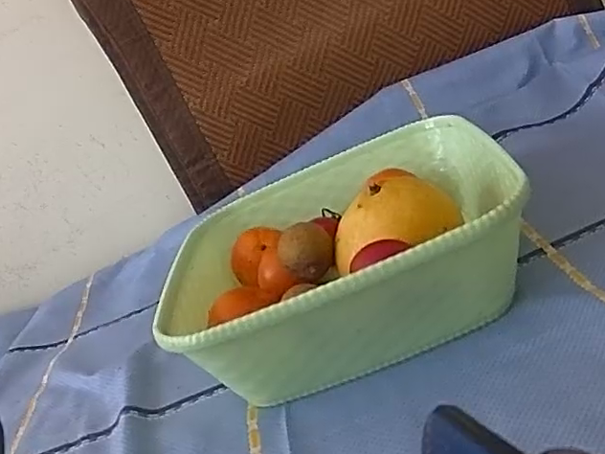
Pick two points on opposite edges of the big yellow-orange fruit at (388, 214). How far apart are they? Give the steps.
Real size ≈ 5.2 cm
Edge pixels: (336, 236), (443, 192)
Apparent size = √((443 − 336)² + (236 − 192)²) = 116 px
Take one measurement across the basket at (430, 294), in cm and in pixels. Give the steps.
Real size ≈ 15.9 cm
Edge pixels: (161, 347), (528, 189)
Apparent size = √((528 − 161)² + (347 − 189)²) = 400 px
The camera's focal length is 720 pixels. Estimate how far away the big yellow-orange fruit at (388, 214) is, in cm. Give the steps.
Depth = focal length × real size / apparent size = 720 × 5.2 / 116 = 32.3 cm
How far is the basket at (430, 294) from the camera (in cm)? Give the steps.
Depth = focal length × real size / apparent size = 720 × 15.9 / 400 = 28.6 cm
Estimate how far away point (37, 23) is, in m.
0.553
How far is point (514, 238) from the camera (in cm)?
26.6
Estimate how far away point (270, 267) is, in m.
0.351
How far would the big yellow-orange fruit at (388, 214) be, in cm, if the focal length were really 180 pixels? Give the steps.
Depth = focal length × real size / apparent size = 180 × 5.2 / 116 = 8.1 cm
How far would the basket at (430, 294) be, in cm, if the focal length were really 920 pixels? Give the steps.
Depth = focal length × real size / apparent size = 920 × 15.9 / 400 = 36.6 cm
